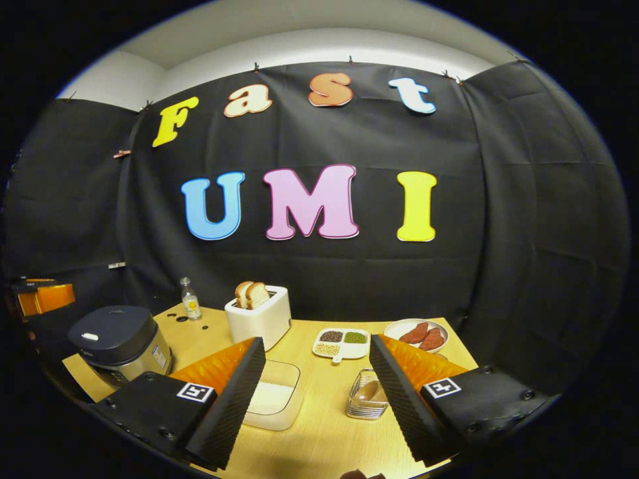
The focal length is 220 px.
Query: Pixel 383,354 and pixel 451,229: which one is nearer to the camera?
Result: pixel 383,354
Query: I want to know how far pixel 328,90 is from the camera. Use centimetres. Number only.
Result: 75.7
Query: How much further from the lens than pixel 227,360 is pixel 421,251 (centimetres)? Number only.
Result: 70.9
Query: From the viewpoint of this shot, is pixel 429,308 under 190 centimeters away?
Result: Yes
Query: How far away does pixel 365,242 sit from the point where this was shot (centimetres)? Number only.
Result: 80.4
